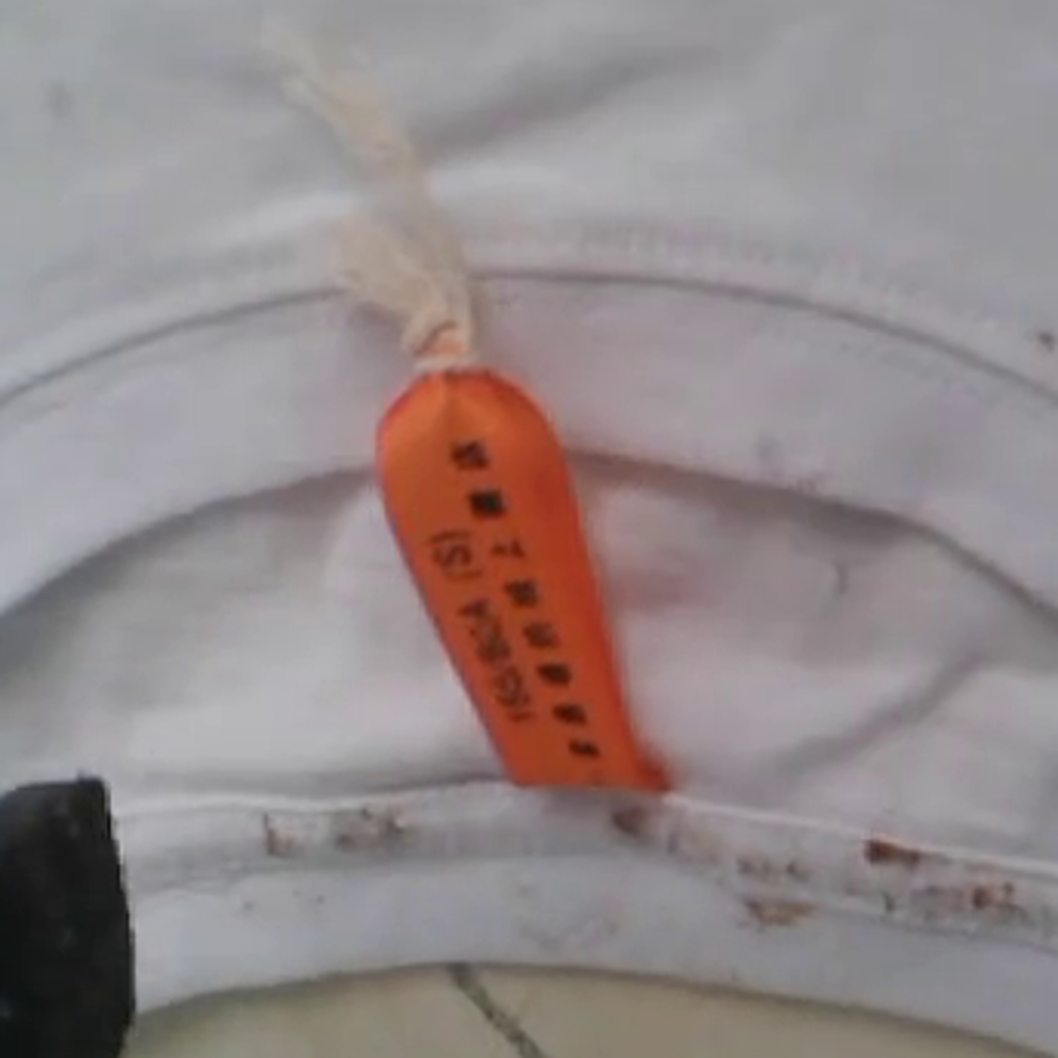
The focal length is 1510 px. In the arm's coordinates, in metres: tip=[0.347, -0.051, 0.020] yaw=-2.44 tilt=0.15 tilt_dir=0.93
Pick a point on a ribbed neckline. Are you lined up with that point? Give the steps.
Ribbed neckline: at (736, 868)
Where the gripper would land: (765, 655)
Gap right in the picture ≈ -0.002 m
Gap up in the picture ≈ -0.024 m
Picture right, in the arm's axes = (cos(yaw), sin(yaw)) = (cos(-2.44), sin(-2.44)) = (-0.764, -0.645)
Picture up, in the arm's axes = (-sin(yaw), cos(yaw)) = (0.645, -0.764)
Move = gap right × picture right + gap up × picture up = -0.002 × (-0.764, -0.645) + (-0.024) × (0.645, -0.764) = (-0.014, 0.020) m
Target = tip + move = (0.347, -0.051) + (-0.014, 0.020) = (0.333, -0.031) m
Length of the move = √((-0.014)² + 0.020²) = 0.024 m
Lined up (within 0.02 m)? 0.024 ≥ 0.02, so no
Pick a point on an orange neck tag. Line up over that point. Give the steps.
Orange neck tag: at (515, 579)
Where the gripper would land: (765, 655)
Gap right in the picture ≈ -0.022 m
Gap up in the picture ≈ 0.014 m
Picture right, in the arm's axes = (cos(yaw), sin(yaw)) = (cos(-2.44), sin(-2.44)) = (-0.764, -0.645)
Picture up, in the arm's axes = (-sin(yaw), cos(yaw)) = (0.645, -0.764)
Move = gap right × picture right + gap up × picture up = -0.022 × (-0.764, -0.645) + 0.014 × (0.645, -0.764) = (0.026, 0.003) m
Target = tip + move = (0.347, -0.051) + (0.026, 0.003) = (0.373, -0.048) m
Length of the move = √(0.026² + 0.003²) = 0.026 m
Lined up already (within 0.02 m)? 0.026 ≥ 0.02, so no
